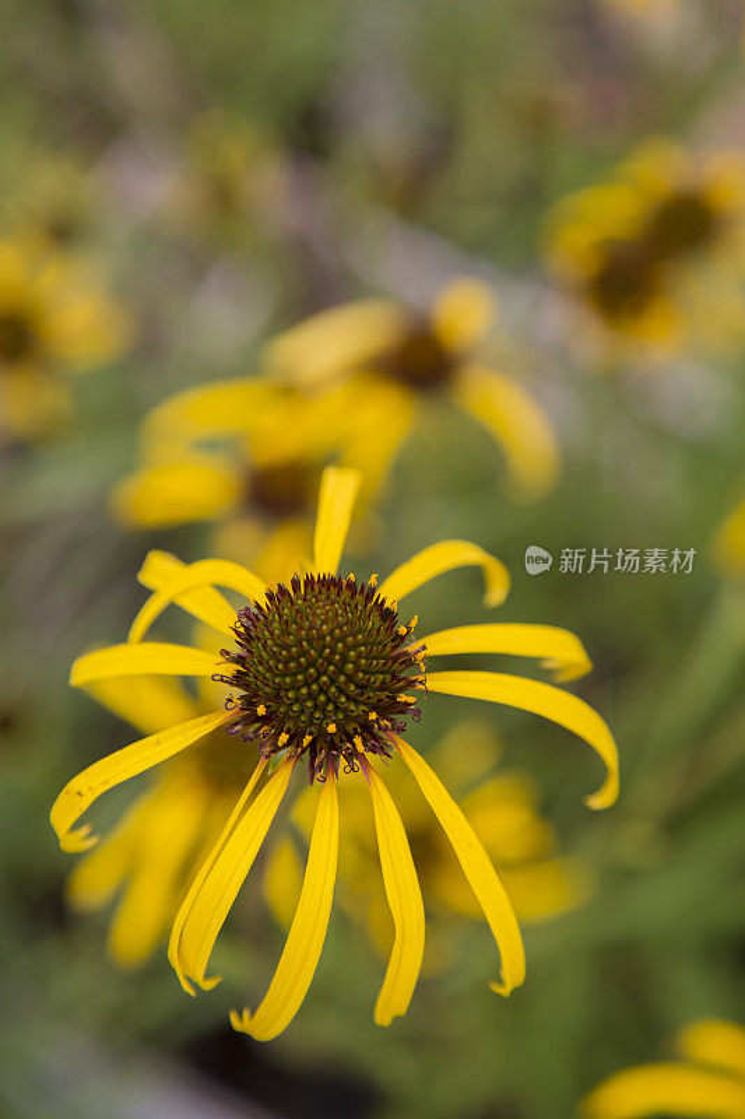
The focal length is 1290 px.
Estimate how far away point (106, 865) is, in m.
0.27
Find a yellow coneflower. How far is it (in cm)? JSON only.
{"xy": [329, 723], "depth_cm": 19.3}
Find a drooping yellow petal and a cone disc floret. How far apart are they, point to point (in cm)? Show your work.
Drooping yellow petal: at (301, 928), depth ≈ 17.0 cm
Cone disc floret: at (322, 673), depth ≈ 19.9 cm
Offset in the image plane ≈ 3.1 cm
Depth offset = 19.9 - 17.0 = 2.9 cm
Straight-line distance = √(offset in the image plane² + depth offset²) = √(3.1² + 2.9²) = 4.2 cm
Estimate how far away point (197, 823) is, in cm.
26.0
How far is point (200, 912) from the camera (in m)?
0.17
